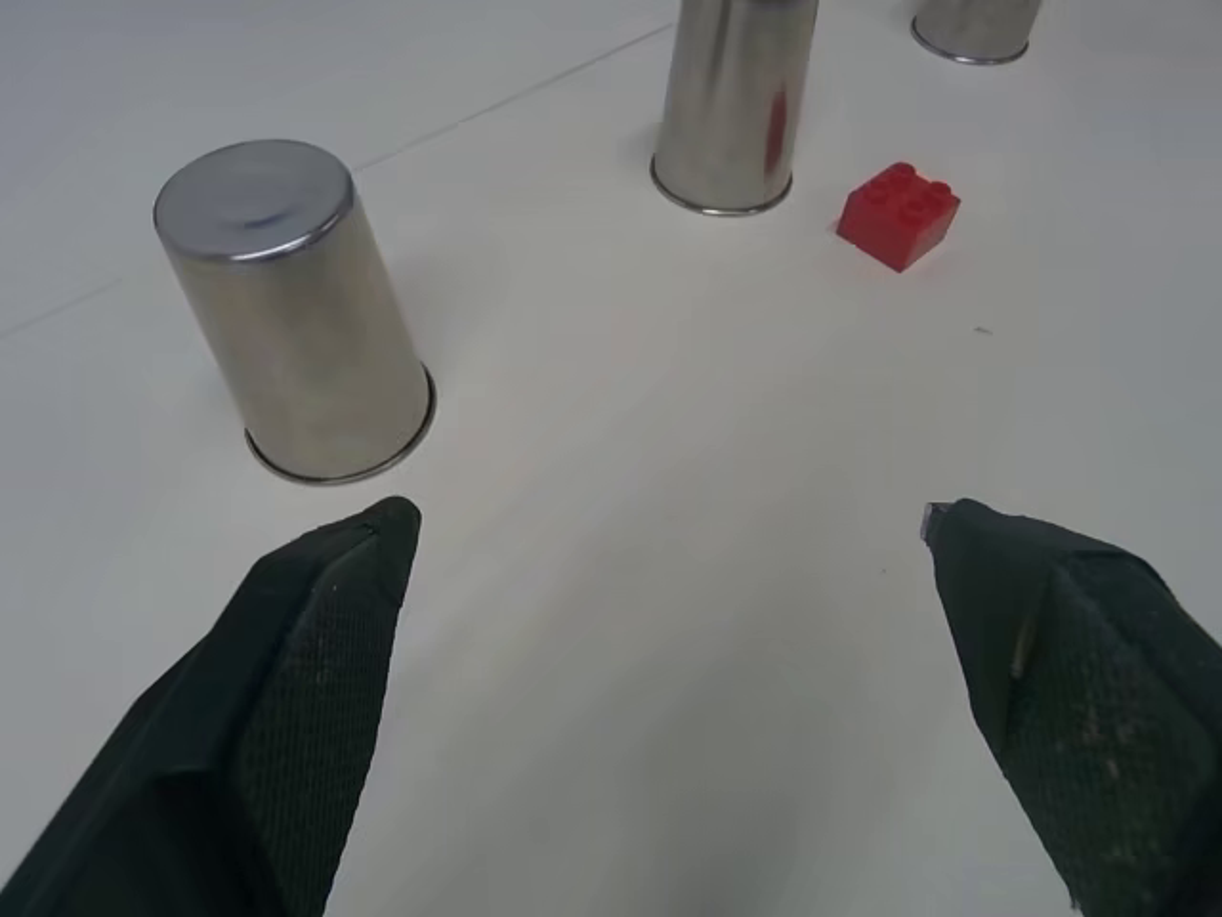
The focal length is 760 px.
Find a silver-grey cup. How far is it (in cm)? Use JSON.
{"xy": [260, 224], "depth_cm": 18.1}
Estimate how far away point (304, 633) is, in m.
0.067
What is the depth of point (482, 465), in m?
0.240
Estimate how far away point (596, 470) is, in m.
0.237
